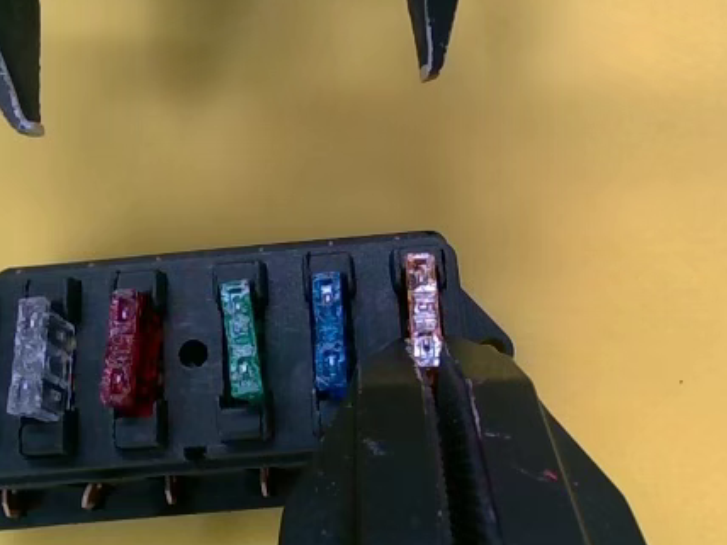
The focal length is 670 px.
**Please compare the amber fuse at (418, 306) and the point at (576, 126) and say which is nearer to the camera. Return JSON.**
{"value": "amber fuse at (418, 306)"}

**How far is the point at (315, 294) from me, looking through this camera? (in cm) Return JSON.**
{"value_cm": 10.7}

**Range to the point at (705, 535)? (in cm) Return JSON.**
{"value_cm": 11.7}

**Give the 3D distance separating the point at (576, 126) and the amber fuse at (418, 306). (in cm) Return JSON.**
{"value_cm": 6.6}

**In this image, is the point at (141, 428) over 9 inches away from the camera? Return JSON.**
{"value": false}

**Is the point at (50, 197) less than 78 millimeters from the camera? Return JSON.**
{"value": false}

